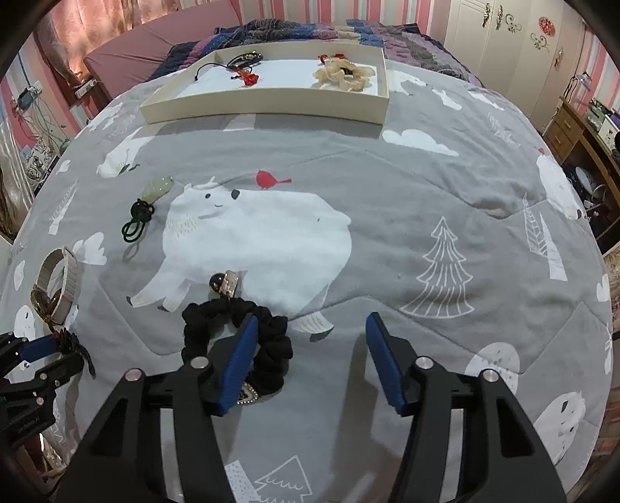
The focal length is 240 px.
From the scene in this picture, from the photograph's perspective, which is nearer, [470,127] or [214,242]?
[214,242]

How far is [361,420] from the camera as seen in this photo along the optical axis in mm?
105

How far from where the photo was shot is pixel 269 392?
111 mm

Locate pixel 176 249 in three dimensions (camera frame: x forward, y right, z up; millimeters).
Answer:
(156, -99, 3)

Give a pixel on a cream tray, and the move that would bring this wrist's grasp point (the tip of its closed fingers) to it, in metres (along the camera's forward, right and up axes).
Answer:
(267, 103), offset (0.086, -0.047, 0.198)

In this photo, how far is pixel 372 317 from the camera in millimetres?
111

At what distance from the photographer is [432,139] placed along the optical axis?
20.6 cm

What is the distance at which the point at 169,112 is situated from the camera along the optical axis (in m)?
0.233

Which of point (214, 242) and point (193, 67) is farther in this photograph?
point (193, 67)

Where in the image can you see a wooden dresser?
(574, 128)

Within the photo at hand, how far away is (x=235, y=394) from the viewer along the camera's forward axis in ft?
0.246

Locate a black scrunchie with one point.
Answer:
(236,319)

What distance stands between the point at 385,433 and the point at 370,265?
104 millimetres

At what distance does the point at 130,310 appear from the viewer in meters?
0.135

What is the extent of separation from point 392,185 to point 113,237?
251 mm

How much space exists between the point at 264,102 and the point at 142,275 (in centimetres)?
20.6

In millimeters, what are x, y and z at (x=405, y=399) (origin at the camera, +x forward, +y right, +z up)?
(62, 30, -47)

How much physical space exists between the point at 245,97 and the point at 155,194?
0.139 metres

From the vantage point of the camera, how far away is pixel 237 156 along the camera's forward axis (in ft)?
0.644

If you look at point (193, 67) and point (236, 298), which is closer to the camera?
point (236, 298)
